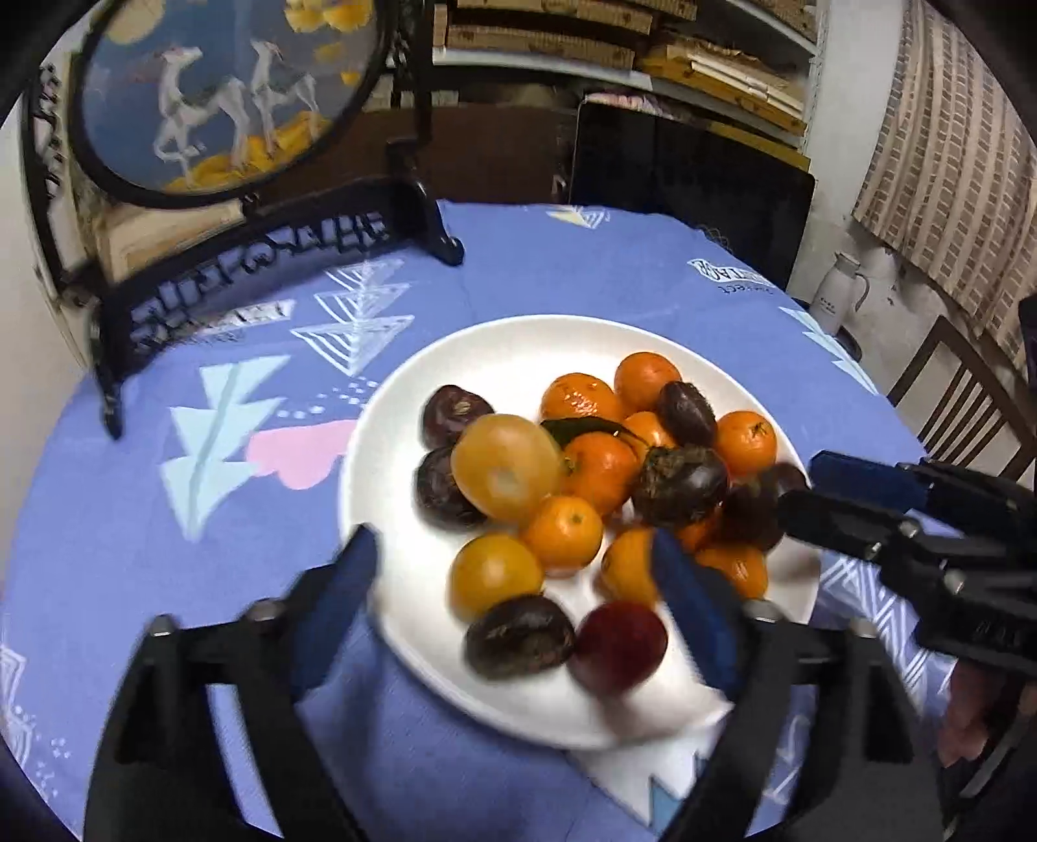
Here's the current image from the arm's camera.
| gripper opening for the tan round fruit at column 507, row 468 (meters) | 0.042 |
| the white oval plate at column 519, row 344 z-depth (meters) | 0.262 |
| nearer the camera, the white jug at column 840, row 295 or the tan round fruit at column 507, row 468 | tan round fruit |
